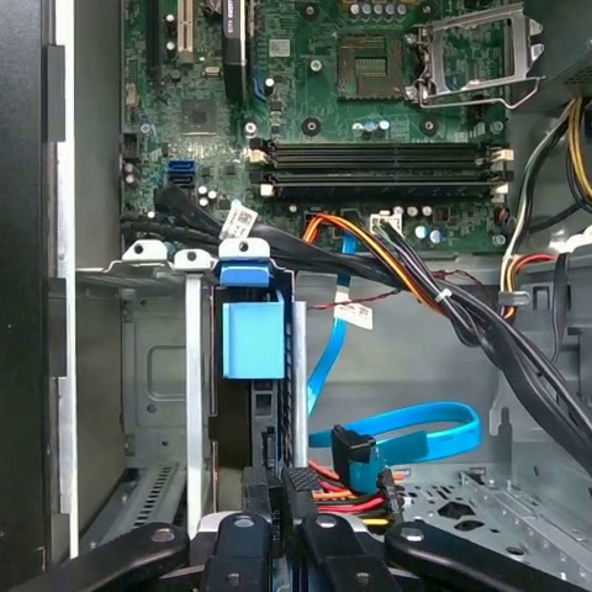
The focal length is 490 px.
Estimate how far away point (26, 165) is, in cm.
15.2
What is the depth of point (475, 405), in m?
0.326
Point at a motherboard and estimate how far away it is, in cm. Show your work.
Position in the image: (274, 105)
Edge pixels: (123, 128), (505, 128)
Apparent size = 505 - 123 = 382 px
Actual size ~ 24.1 cm
Distance = focal length * actual size / apparent size = 490 * 24.1 / 382 = 30.9 cm
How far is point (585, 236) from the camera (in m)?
0.240
